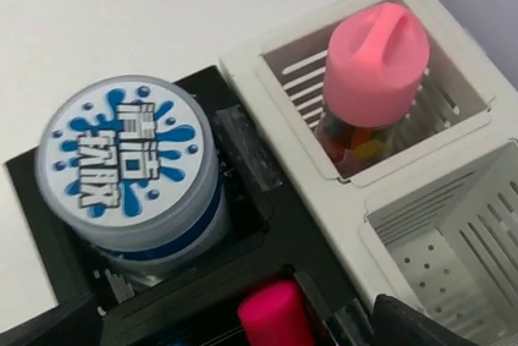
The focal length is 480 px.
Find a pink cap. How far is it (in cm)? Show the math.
Position in the image: (276, 327)
Edge pixels: (248, 339), (305, 315)
Span in pixels = sqrt((305 - 248)^2 + (339 - 315)^2) = 62 px
Actual span: about 2.5 cm
Distance from the camera = focal length * actual span / span in pixels = 480 * 2.5 / 62 = 19.4 cm
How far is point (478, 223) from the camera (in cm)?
25.6
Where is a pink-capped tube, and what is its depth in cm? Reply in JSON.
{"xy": [378, 59], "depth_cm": 18.6}
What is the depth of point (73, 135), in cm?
17.1
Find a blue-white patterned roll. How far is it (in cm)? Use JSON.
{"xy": [127, 158], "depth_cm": 16.8}
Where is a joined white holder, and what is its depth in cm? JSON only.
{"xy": [439, 158], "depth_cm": 20.1}
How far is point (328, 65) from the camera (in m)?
0.204
